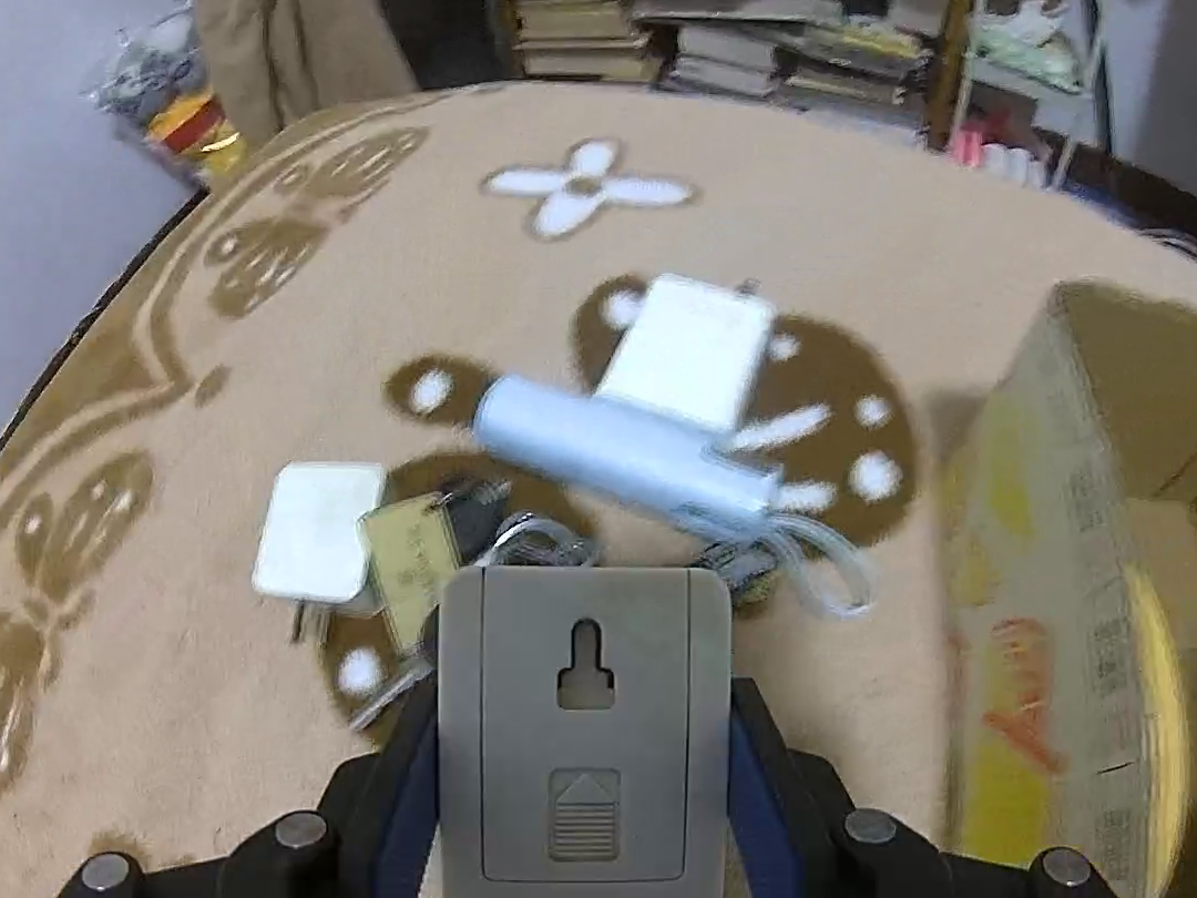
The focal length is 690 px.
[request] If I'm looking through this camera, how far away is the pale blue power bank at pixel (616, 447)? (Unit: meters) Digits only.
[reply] 0.237
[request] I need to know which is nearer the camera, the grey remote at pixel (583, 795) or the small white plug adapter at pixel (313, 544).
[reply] grey remote
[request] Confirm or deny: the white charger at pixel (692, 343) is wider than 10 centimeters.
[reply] No
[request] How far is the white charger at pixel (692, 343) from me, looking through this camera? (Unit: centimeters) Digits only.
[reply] 25.0
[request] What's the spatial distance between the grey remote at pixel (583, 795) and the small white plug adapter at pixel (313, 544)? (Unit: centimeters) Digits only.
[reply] 16.4
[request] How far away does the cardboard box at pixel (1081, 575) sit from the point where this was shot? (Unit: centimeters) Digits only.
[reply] 13.2
